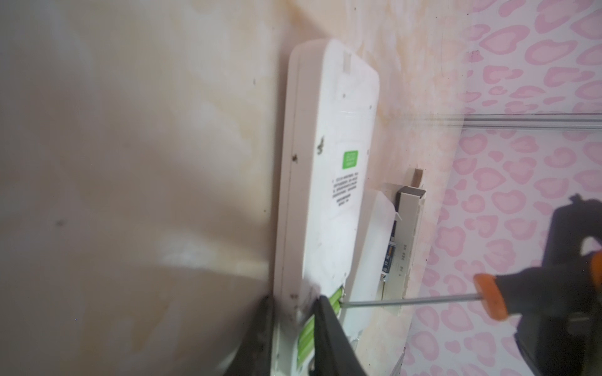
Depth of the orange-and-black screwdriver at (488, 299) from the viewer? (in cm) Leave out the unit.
9.8
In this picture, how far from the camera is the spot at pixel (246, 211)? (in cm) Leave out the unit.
7.8
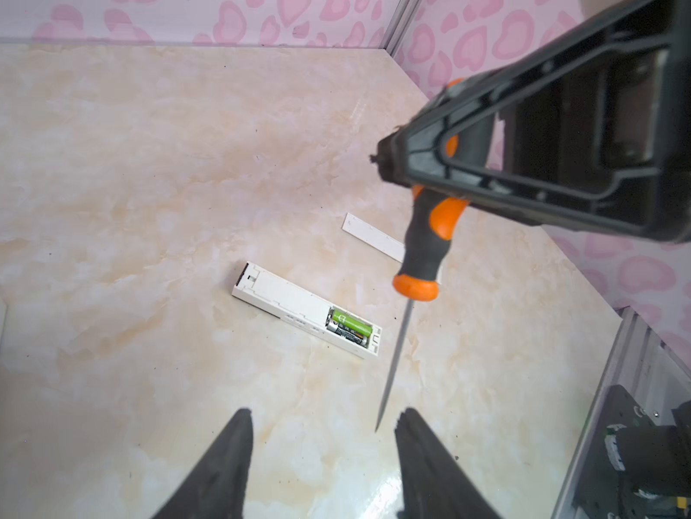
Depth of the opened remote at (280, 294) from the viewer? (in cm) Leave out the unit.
27.0
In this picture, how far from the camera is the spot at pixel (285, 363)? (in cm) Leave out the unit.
26.6
